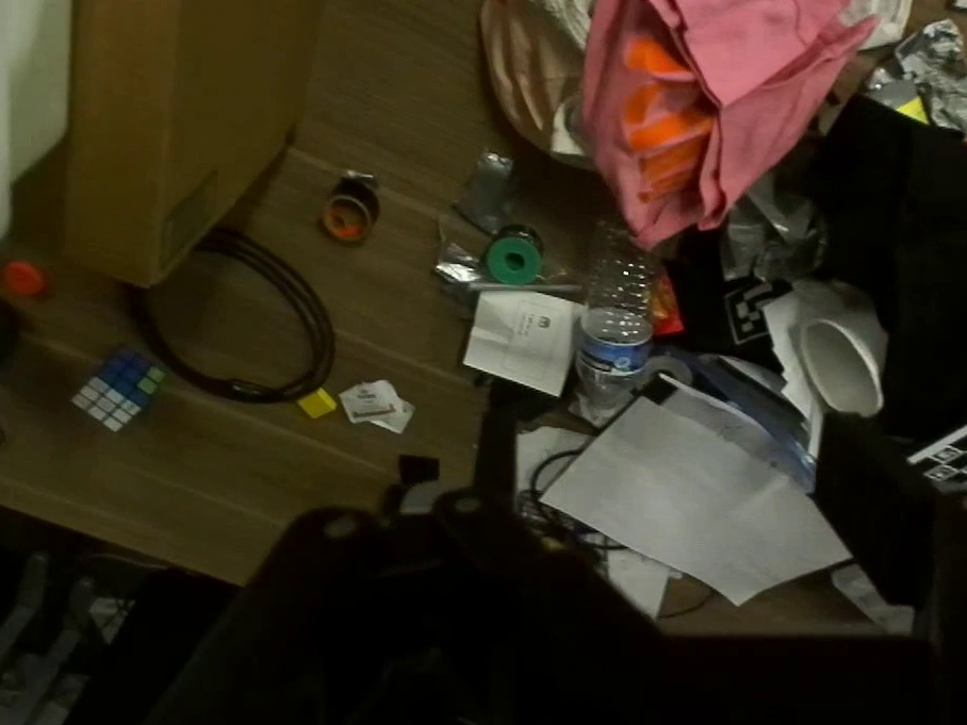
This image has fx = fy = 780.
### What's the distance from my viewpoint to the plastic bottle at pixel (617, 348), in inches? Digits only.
27.6

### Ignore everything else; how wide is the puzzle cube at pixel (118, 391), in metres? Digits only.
0.082

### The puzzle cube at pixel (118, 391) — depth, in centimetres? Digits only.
81.8

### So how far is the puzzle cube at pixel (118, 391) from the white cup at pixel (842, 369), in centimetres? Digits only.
71.1

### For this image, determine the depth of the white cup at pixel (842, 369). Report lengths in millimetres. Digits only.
649

